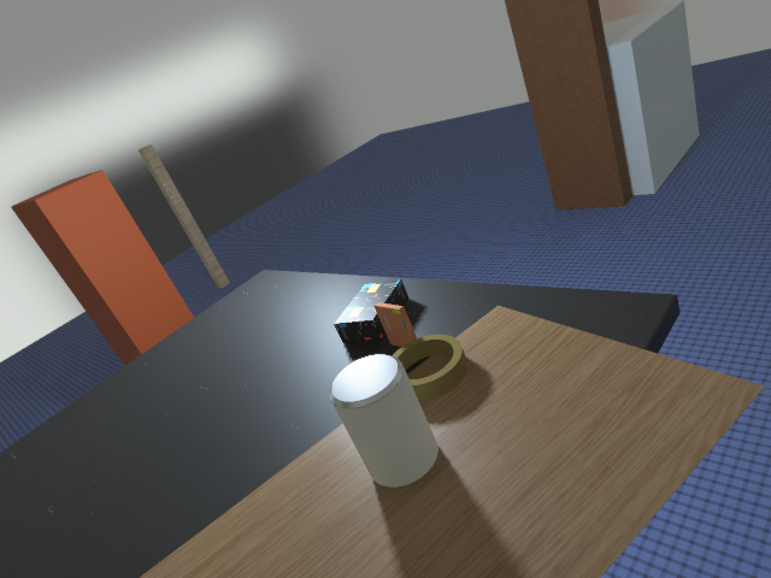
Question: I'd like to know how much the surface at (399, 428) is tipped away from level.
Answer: 90°

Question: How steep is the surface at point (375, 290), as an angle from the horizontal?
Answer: 0°

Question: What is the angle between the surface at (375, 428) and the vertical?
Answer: 0°

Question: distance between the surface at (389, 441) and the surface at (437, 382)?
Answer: 5 inches

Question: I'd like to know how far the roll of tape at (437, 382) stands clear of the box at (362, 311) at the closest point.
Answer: 3 inches

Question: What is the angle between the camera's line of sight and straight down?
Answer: 65°

